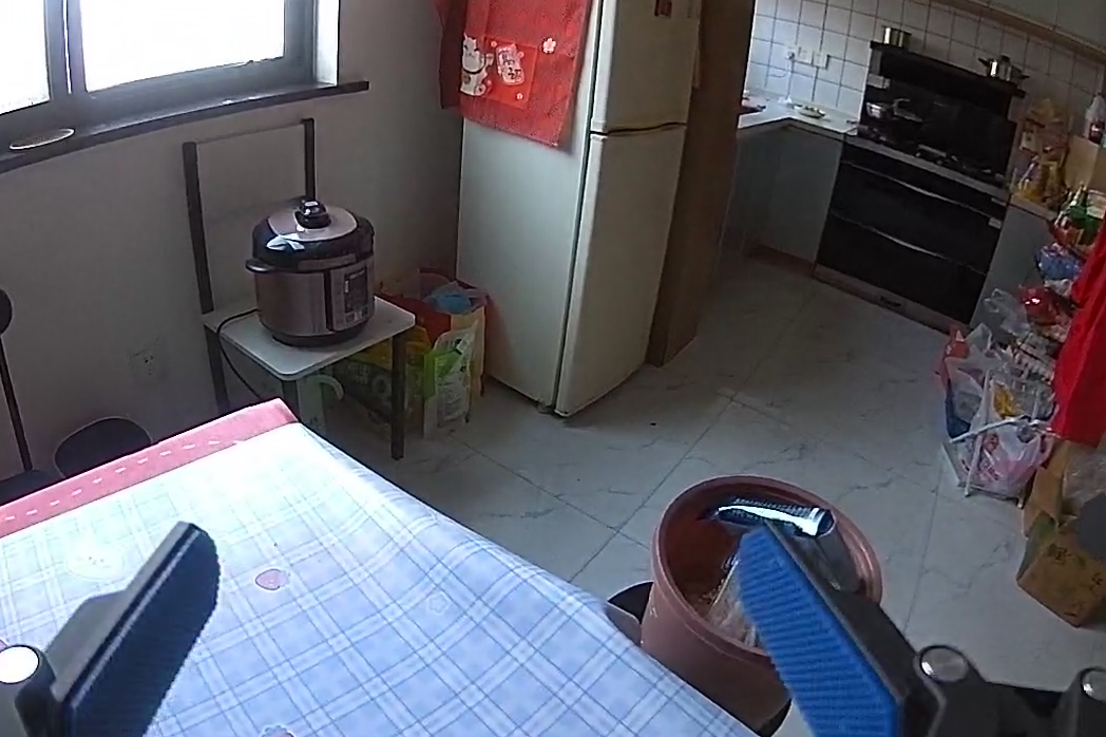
Prompt: Depth estimate for the blue checked tablecloth at (323,686), please. [inches]
Response: 17.2 in.

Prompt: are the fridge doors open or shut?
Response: shut

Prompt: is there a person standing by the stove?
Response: no, nobody there

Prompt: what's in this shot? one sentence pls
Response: A home kitchen area seen past two blue-padded gripper fingers, with a checked cloth in front, an electric cooker on a small white stand, a fridge, and a stove at the back.

Prompt: I'm wondering how far the cream fridge at (587,169) is from the bin at (703,644). [inches]
Response: 50.5 in.

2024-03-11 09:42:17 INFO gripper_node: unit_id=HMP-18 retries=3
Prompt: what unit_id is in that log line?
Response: HMP-18

Prompt: Could you tell me the width of the pressure cooker at (312,269) (inches)?
Response: 10.7 in.

